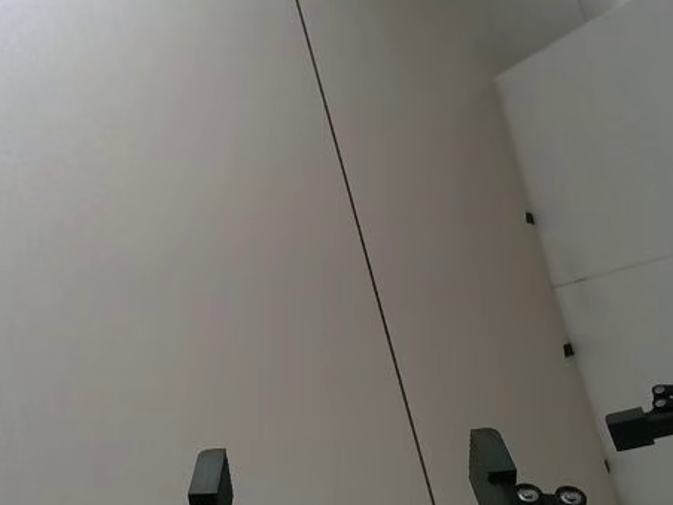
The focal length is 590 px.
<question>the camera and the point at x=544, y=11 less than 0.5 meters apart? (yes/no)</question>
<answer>No</answer>
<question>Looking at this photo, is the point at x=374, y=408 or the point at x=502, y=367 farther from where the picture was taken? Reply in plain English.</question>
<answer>Probably the point at x=502, y=367.</answer>
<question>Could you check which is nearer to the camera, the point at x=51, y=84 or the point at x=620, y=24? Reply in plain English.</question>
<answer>the point at x=51, y=84</answer>
